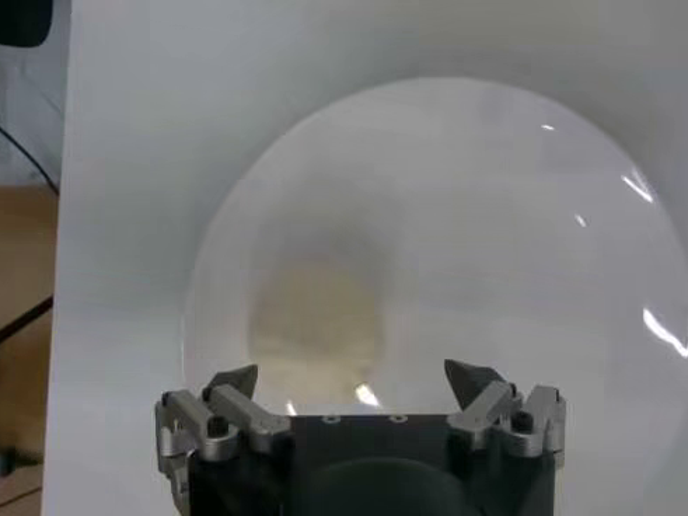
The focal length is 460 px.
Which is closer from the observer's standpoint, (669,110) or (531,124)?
(531,124)

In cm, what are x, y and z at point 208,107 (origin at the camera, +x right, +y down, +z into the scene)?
(-8.2, -9.1, 27.8)

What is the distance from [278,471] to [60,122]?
0.80 metres

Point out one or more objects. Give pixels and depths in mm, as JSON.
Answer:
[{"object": "baozi", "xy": [315, 316], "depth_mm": 282}, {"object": "plate", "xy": [512, 211], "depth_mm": 289}]

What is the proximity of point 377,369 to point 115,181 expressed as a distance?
0.20 m

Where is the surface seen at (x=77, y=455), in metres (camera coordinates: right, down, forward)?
(-0.167, 0.123, 0.280)

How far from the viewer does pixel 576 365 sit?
0.977 feet

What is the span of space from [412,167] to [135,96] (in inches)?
6.74

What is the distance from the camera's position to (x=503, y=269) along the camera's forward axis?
0.29 m

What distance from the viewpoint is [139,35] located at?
27.2 centimetres

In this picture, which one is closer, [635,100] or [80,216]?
[80,216]

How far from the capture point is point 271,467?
13.9 cm

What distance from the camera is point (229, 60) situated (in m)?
0.28

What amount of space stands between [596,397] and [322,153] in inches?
9.13

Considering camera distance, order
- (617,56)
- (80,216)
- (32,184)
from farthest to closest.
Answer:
(32,184) > (617,56) > (80,216)

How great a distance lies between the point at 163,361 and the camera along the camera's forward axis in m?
0.28

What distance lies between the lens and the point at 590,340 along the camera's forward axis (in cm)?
29.7

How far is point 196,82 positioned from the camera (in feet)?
0.91
